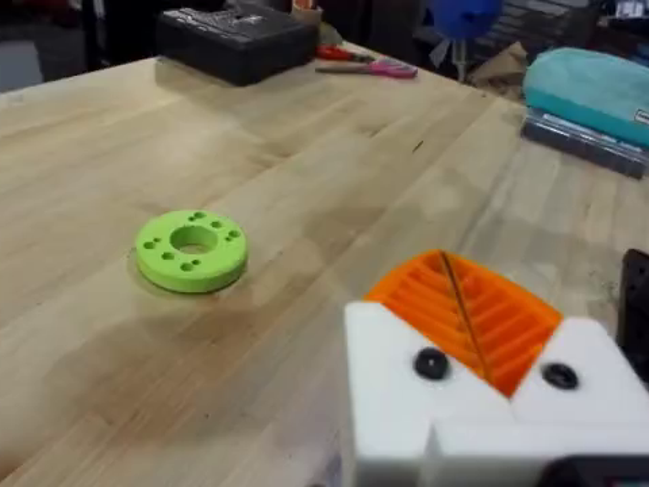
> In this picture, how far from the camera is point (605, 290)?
About 489 mm.
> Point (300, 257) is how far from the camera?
About 439 mm.
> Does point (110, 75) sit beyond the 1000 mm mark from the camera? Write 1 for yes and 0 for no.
0
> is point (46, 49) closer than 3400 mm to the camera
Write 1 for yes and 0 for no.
1
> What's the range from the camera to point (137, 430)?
About 284 mm.
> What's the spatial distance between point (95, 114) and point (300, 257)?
About 324 mm.
